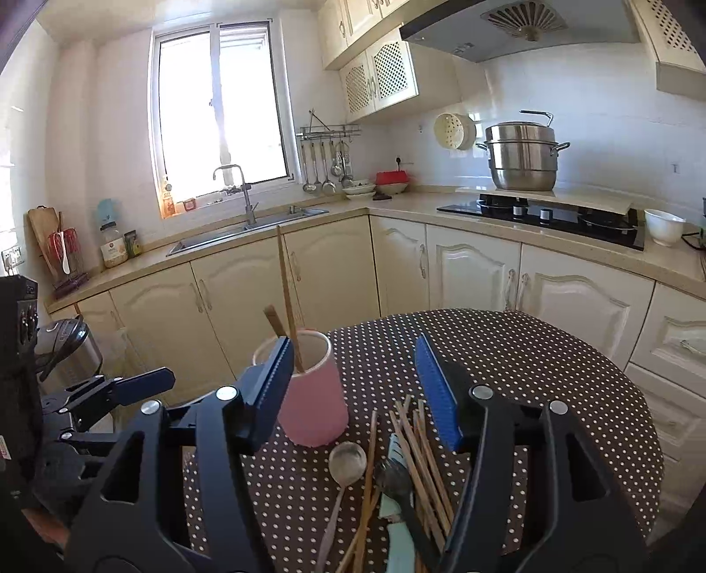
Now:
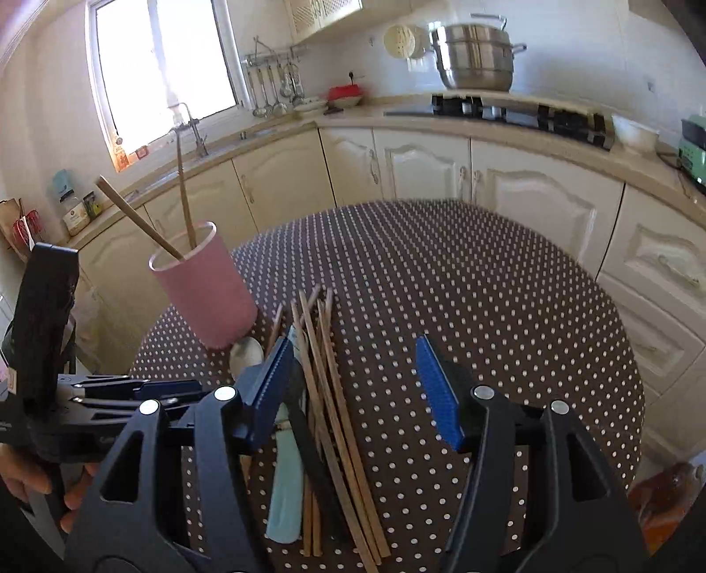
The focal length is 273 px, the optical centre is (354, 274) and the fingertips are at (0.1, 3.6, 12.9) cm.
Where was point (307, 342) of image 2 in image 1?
[409, 447]
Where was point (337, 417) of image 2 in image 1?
[443, 509]
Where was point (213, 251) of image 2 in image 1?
[331, 366]
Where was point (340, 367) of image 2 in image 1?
[439, 469]
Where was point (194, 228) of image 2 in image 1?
[297, 331]
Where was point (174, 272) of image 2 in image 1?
[298, 382]
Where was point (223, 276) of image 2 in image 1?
[333, 387]
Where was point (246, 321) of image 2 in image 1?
[340, 424]
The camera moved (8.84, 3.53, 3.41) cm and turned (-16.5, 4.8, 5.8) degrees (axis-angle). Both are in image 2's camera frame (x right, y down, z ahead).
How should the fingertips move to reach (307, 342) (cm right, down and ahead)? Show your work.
In image 1: (409, 447)
Lens distortion: too large to triangulate
Depth ≈ 23.3 cm
Right of the camera ≈ -4.1 cm
Down from the camera ≈ 6.0 cm
Offset = (right, down, depth) - fingertips = (-4.1, 6.0, 23.3) - (0.1, 3.6, 12.9) = (-4.2, 2.4, 10.4) cm
Is that point where the fingertips would close? no
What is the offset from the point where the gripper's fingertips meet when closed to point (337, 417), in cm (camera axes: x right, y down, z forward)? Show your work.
In image 1: (443, 509)
Lens distortion: too large to triangulate
Depth ≈ 17.5 cm
Right of the camera ≈ -1.2 cm
Down from the camera ≈ 10.2 cm
Offset = (right, down, depth) - fingertips = (-1.2, 10.2, 17.5) - (0.1, 3.6, 12.9) = (-1.3, 6.6, 4.6) cm
Is that point where the fingertips would close? no
